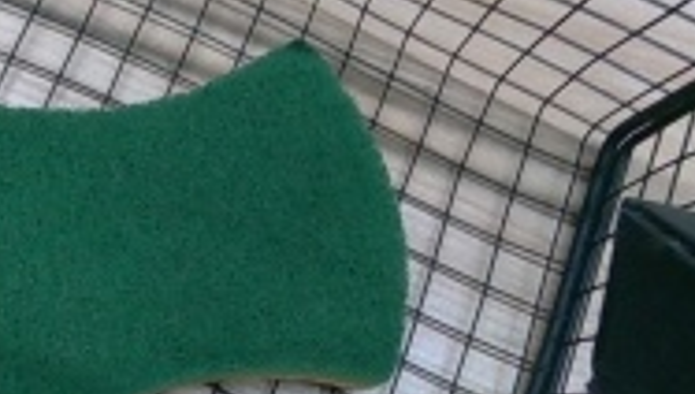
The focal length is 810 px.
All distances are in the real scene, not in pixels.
**What distance is there between the spot at column 128, row 65 and the spot at column 83, row 39?**
13 millimeters

**How far away does the spot at column 128, row 65 sit from the point where this was shot?**
198 millimeters

**How far does the spot at column 265, row 254 lie from the point of view of this shot?**
165 millimeters

